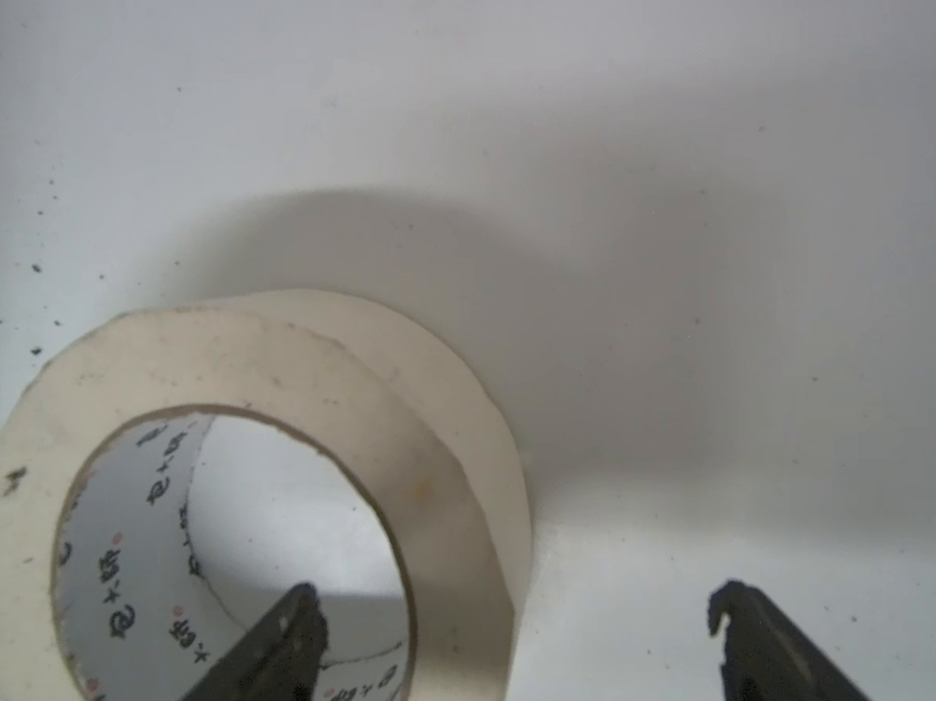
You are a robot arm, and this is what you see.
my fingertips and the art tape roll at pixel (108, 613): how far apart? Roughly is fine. About 4 inches.
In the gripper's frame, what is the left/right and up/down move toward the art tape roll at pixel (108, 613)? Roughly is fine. Left 4 inches, then down 1 inch.
